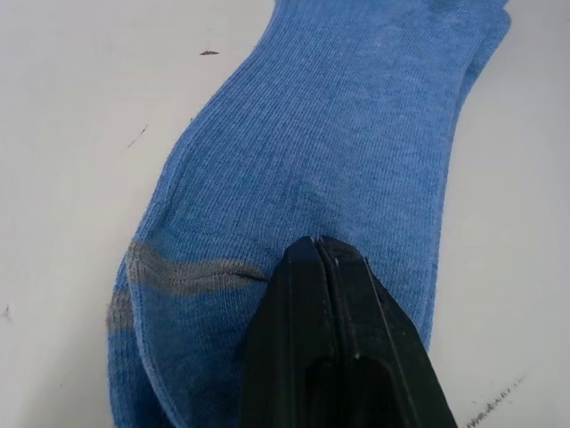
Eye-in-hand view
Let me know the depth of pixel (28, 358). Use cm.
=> 8.6
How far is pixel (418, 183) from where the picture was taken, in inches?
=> 4.2
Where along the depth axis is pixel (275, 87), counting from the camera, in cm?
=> 11.7
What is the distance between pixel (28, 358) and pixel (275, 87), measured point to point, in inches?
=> 4.1
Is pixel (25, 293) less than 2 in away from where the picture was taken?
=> No
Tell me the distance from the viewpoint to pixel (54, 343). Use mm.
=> 82
